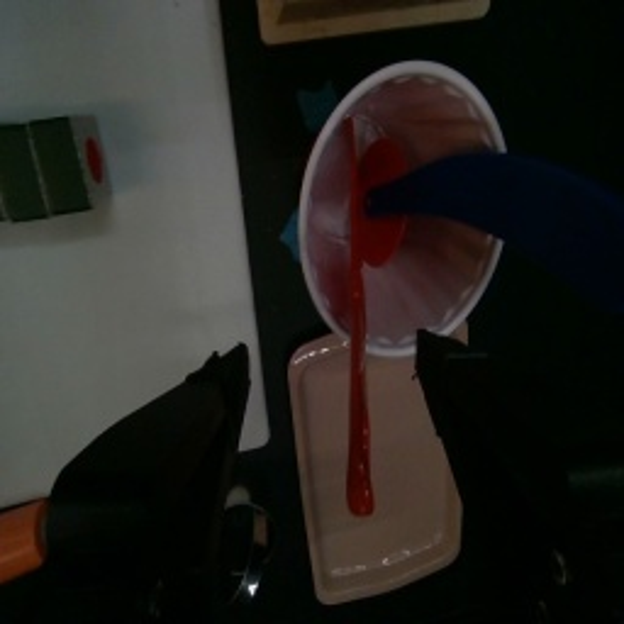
deeper of the spot at pixel (566,298) and the spot at pixel (49,342): the spot at pixel (566,298)
sensor-to-spot at pixel (230,520) distance: 333 millimetres
the spot at pixel (274,371) depth (from camera): 311 millimetres
the spot at pixel (413,386) or the spot at pixel (500,176) farther away: the spot at pixel (413,386)
the spot at pixel (371,293) depth estimate: 235 millimetres
spatial distance the spot at pixel (49,342) to the spot at pixel (566,298): 427 millimetres
